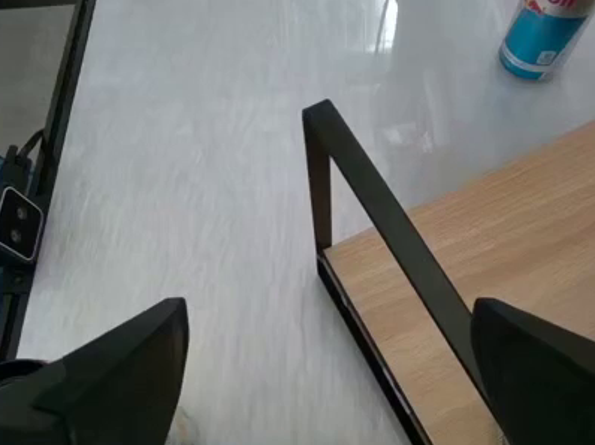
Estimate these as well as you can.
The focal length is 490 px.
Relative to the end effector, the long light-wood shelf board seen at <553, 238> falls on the right.
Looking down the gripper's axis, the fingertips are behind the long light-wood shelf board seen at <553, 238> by 17.4 cm.
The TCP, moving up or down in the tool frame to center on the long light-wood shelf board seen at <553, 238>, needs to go 4.2 cm down.
